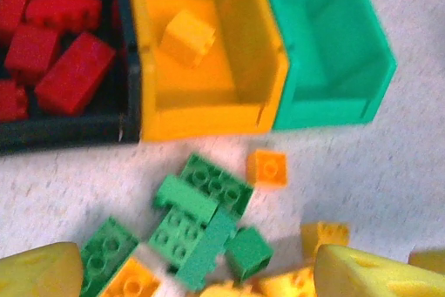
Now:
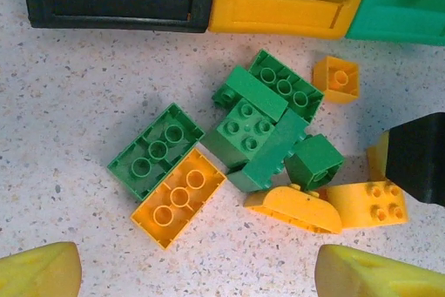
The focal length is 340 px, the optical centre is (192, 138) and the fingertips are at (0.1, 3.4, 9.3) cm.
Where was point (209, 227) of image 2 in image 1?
out of view
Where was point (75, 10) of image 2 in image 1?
[13, 144]
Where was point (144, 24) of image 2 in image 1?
[80, 146]
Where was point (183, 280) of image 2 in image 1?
out of view
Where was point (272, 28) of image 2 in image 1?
[200, 132]
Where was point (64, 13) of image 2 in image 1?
[5, 146]
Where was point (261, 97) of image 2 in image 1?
[191, 202]
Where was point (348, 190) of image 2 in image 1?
[276, 282]
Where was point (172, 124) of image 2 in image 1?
[110, 236]
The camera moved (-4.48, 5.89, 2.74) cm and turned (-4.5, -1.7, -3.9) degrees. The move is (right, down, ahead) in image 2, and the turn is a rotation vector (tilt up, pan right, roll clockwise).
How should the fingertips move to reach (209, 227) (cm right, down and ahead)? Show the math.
In image 1: out of view, so can't triangulate
Depth by eye ≈ 24.5 cm
Right of the camera = (x - centre x) * depth / focal length = (209 - 192) * 24.5 / 340 = 1.2 cm
Down from the camera = (y - centre y) * depth / focal length = (227 - 138) * 24.5 / 340 = 6.4 cm
Offset = (right, down, depth) - fingertips = (1.2, 6.4, 24.5) - (0.1, 3.4, 9.3) = (1.1, 3.0, 15.2) cm
Between the fingers? no
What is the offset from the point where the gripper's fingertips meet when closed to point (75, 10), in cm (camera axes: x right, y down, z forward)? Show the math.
In image 1: (13, 144)
Lens distortion: small
With the camera's turn undone = (13, 144) rotated by (4.5, 1.7, 3.9) degrees = (26, 106)
Parallax in y = 106 - 10 = 96 px
Pixels from centre = 106 - 138 = -32 px
Depth = (focal length * move down - pixels from centre * move ahead) / parallax = (340 * 5.89 - (-32) * 2.74) / 96 = (2002.6 - (-87.68)) / 96 = 2090.28 / 96 = 21.8 cm
Right of the camera = (x - centre x) * depth / focal length = (75 - 192) * 21.8 / 340 = -7.5 cm
Down from the camera = (y - centre y) * depth / focal length = (10 - 138) * 21.8 / 340 = -8.2 cm
Offset = (right, down, depth) - fingertips = (-7.5, -8.2, 21.8) - (0.1, 3.4, 9.3) = (-7.6, -11.6, 12.5) cm
Between the fingers? no
